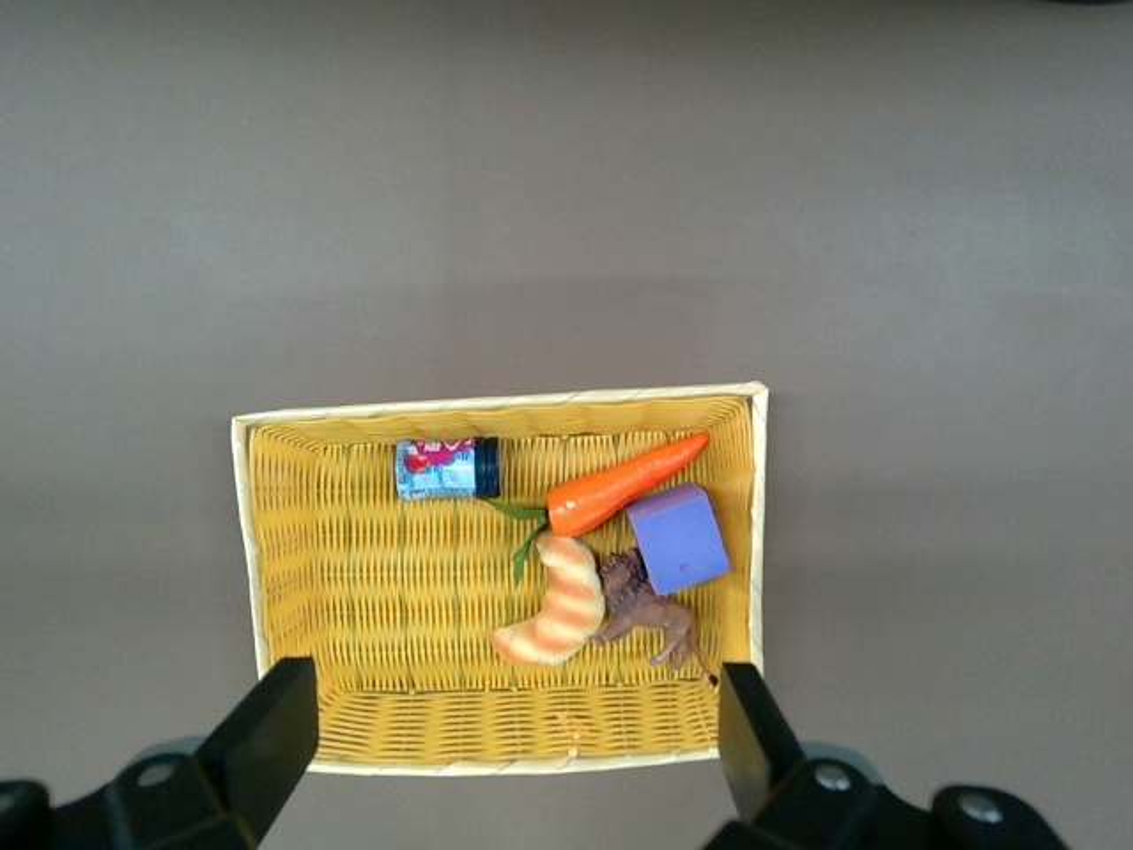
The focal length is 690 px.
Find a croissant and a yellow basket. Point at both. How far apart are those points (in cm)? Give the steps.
Croissant: at (572, 615), depth ≈ 54.0 cm
Yellow basket: at (386, 588), depth ≈ 57.0 cm
Difference in the image plane ≈ 15.5 cm
Depth difference = 57.0 - 54.0 = 3.0 cm
Total distance = √(difference in the image plane² + depth difference²) = √(15.5² + 3.0²) = 15.8 cm
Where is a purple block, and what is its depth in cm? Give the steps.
Position in the image: (675, 521)
Opposite edges: (663, 493), (694, 584)
Apparent size = √((694 - 663)² + (584 - 493)²) = 96 px
Physical size ≈ 7.2 cm
Distance = focal length × physical size / apparent size = 690 × 7.2 / 96 = 51.8 cm
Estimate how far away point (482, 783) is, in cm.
59.3
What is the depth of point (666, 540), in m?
0.52
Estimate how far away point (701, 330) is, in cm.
55.2
